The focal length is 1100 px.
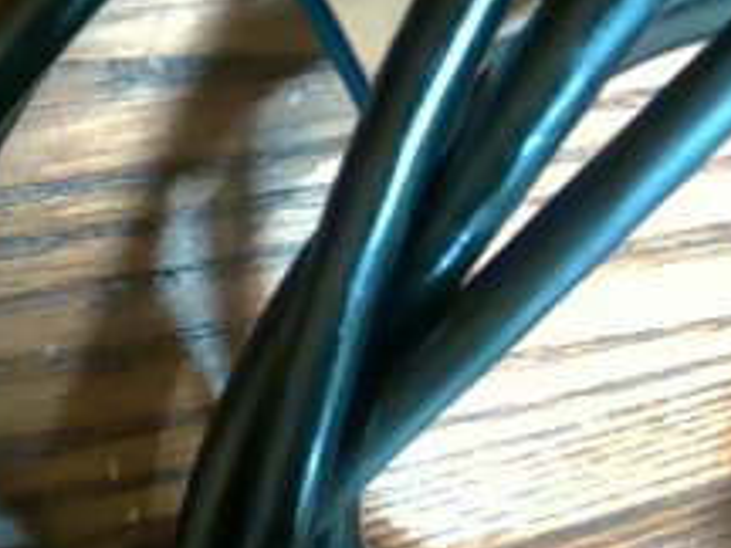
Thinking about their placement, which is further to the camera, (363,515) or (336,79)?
(363,515)

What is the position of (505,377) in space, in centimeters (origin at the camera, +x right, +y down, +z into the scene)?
(1.2, 0.9, 10.2)

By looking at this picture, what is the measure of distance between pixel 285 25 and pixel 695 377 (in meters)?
0.062

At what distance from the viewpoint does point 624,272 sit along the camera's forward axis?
10.2 centimetres

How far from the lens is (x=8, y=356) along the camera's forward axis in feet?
0.253

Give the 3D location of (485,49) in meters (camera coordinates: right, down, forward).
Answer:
(0.007, -0.014, 0.068)

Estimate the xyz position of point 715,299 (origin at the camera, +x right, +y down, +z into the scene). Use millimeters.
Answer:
(33, 2, 110)

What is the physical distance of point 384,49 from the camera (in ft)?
0.239

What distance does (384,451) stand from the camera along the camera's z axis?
7.9 centimetres

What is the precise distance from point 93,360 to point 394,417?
2.3 centimetres

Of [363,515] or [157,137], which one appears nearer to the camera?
[157,137]

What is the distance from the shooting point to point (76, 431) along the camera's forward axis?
0.083 meters

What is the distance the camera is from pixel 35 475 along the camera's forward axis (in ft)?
0.275

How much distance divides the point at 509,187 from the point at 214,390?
31 millimetres

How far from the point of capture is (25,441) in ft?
0.268

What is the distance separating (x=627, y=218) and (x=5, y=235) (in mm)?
41

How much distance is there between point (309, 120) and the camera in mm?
78

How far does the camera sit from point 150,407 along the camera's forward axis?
0.280 ft
